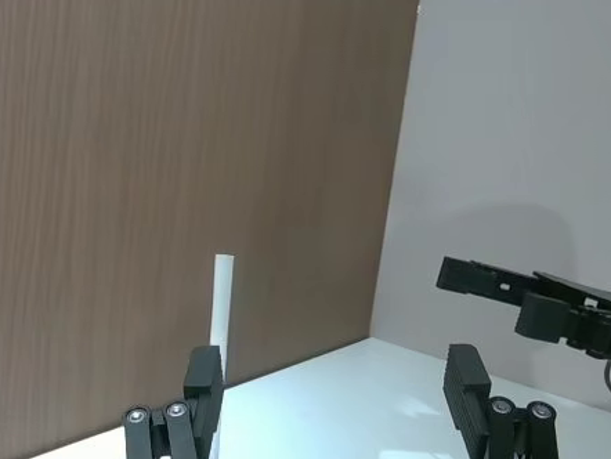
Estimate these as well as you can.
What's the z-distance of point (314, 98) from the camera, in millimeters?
678 millimeters

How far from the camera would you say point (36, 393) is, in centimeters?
43.8 centimeters

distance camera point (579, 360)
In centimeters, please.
75.5 centimeters

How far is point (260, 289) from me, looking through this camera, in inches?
25.8 inches

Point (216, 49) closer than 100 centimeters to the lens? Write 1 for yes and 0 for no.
1

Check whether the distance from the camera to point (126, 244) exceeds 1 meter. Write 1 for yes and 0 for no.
0

